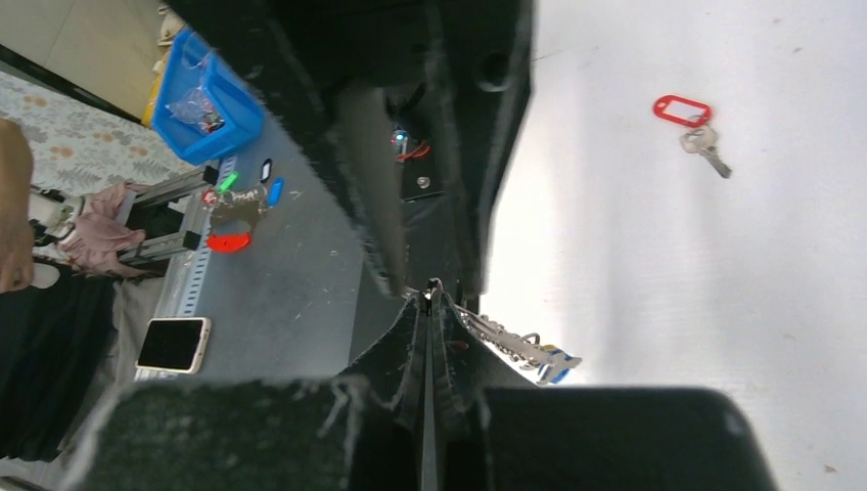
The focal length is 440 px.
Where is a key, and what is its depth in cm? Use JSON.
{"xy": [699, 138], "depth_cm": 36.1}
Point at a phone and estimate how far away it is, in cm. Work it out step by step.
Pixel: (176, 340)
Opposite edges: (170, 372), (176, 318)
Size in the image = √((176 − 170)² + (372 − 318)²) = 54 px
True size ≈ 8.1 cm
Distance from the camera = focal length × true size ÷ size in the image = 440 × 8.1 ÷ 54 = 66.0 cm
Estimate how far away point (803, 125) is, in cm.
32.6
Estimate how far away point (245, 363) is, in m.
0.567
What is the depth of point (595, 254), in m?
0.375
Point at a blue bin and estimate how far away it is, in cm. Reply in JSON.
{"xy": [199, 147], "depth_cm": 74.0}
